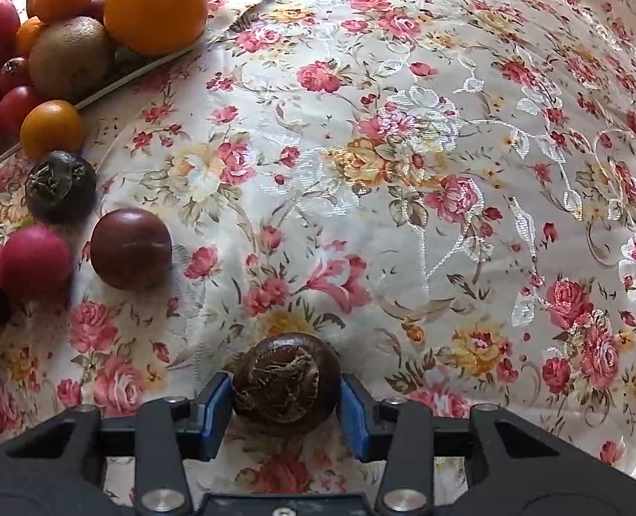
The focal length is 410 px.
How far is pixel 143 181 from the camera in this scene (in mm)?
191

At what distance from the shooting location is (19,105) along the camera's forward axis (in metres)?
0.194

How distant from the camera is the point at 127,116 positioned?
217mm

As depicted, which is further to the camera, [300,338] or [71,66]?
[71,66]

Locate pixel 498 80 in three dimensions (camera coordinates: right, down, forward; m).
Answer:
(0.110, -0.108, 0.216)

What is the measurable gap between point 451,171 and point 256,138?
0.096m

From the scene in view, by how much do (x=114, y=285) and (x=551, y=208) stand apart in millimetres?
211

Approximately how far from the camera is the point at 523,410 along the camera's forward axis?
15.3 centimetres

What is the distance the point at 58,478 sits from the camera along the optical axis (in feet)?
0.166

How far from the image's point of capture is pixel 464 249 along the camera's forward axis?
17.5 cm

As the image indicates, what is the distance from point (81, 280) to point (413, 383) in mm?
158

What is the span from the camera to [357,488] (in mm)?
144

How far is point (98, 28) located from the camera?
0.201 metres

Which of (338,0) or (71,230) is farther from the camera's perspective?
(338,0)

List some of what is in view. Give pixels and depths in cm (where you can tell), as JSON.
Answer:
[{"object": "tablecloth", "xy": [442, 168], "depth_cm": 19.0}, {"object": "brown water chestnut", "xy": [288, 377]}]

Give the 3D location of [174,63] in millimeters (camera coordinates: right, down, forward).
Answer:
(-89, -125, 231)

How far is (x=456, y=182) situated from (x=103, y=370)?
0.185 m
